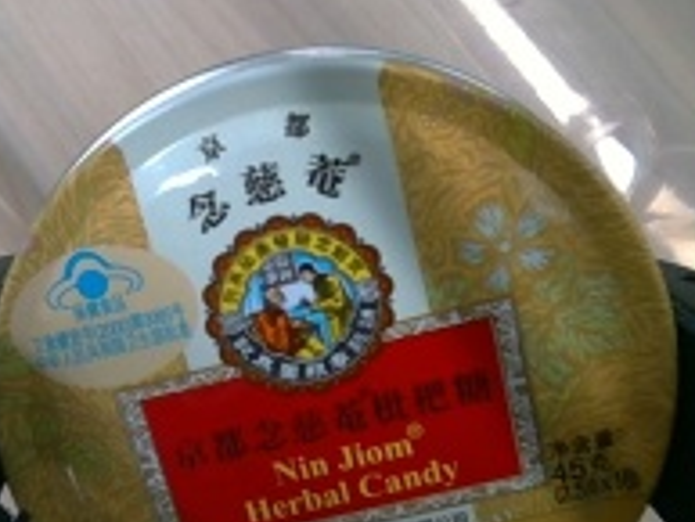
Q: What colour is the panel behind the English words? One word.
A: red
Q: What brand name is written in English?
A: Nin Jiom
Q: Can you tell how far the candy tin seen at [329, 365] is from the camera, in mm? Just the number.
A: 68
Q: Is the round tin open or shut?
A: shut
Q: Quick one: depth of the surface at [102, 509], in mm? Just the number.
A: 70
